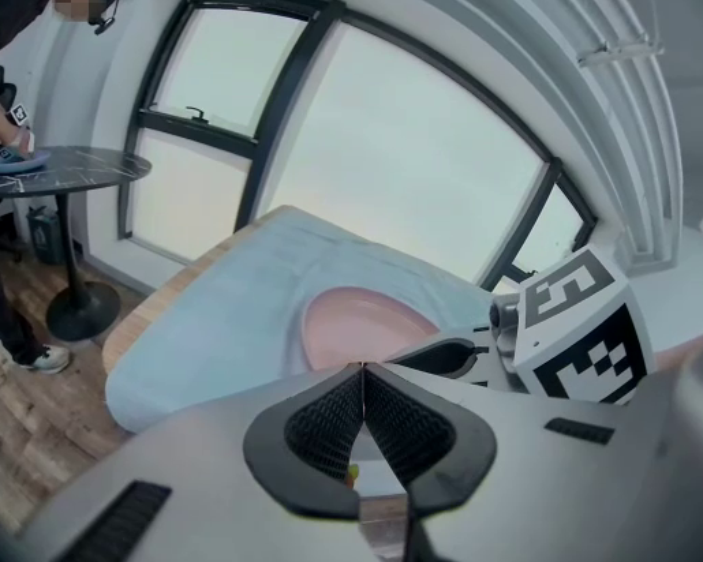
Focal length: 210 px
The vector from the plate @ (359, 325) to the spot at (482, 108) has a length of 53.5 inches.
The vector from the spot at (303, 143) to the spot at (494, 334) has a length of 45.2 inches.
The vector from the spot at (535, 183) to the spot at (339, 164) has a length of 51.5 inches.
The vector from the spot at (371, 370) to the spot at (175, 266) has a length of 60.1 inches.
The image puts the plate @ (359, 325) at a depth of 12.6 inches.
